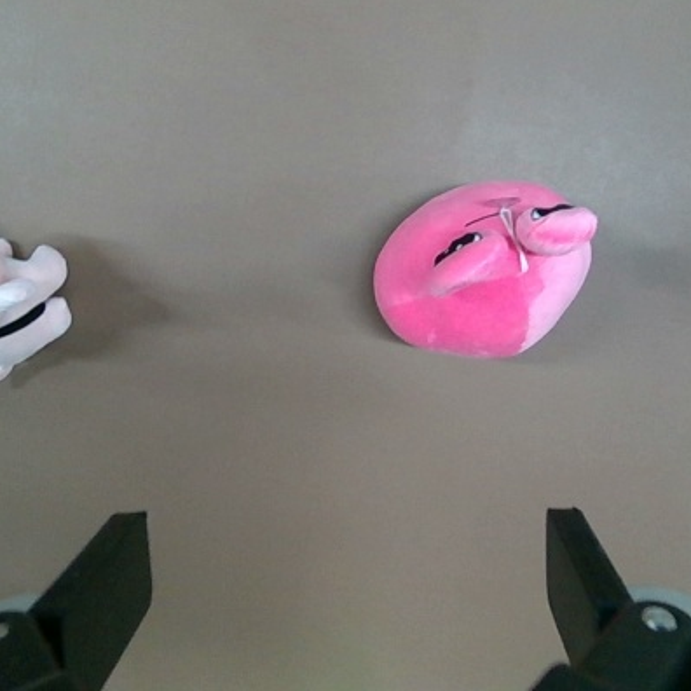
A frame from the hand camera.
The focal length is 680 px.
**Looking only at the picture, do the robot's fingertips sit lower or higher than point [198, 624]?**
Higher.

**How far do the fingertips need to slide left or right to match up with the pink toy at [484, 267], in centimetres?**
Right by 7.8 cm.

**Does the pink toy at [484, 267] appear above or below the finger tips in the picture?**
Above.

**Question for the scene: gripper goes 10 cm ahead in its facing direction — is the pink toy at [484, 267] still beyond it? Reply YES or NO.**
YES.

